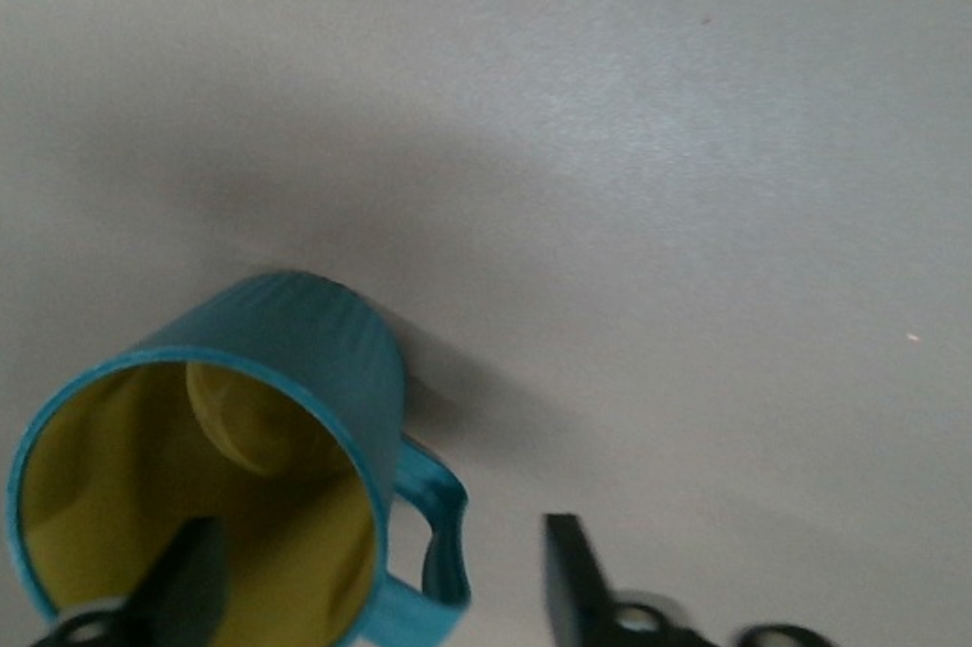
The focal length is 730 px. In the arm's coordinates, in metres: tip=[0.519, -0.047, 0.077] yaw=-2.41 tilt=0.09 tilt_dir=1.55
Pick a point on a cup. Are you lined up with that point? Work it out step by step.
Cup: pixel (258, 415)
Spot straight below the gripper: (382, 542)
Offset right in the picture ≈ -0.049 m
Offset up in the picture ≈ 0.004 m
Picture right, in the arm's axes = (cos(yaw), sin(yaw)) = (cos(-2.41), sin(-2.41)) = (-0.744, -0.668)
Picture up, in the arm's axes = (-sin(yaw), cos(yaw)) = (0.668, -0.744)
Move = offset right · picture right + offset up · picture up = -0.049 · (-0.744, -0.668) + 0.004 · (0.668, -0.744) = (0.039, 0.030) m
Goal = tip + move = (0.519, -0.047) + (0.039, 0.030) = (0.558, -0.017) m
Length of the move = √(0.039² + 0.030²) = 0.049 m
Lined up (within 0.02 m)? 0.049 ≥ 0.02, so no
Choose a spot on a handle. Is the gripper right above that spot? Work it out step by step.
Handle: pixel (411, 621)
Spot straight below the gripper: (382, 542)
Offset right in the picture ≈ 0.006 m
Offset up in the picture ≈ -0.020 m
Picture right, in the arm's axes = (cos(yaw), sin(yaw)) = (cos(-2.41), sin(-2.41)) = (-0.744, -0.668)
Picture up, in the arm's axes = (-sin(yaw), cos(yaw)) = (0.668, -0.744)
Move = offset right · picture right + offset up · picture up = 0.006 · (-0.744, -0.668) + (-0.020) · (0.668, -0.744) = (-0.018, 0.011) m
Goal = tip + move = (0.519, -0.047) + (-0.018, 0.011) = (0.501, -0.036) m
Length of the move = √((-0.018)² + 0.011²) = 0.021 m
Lined up (within 0.02 m)? 0.021 ≥ 0.02, so no
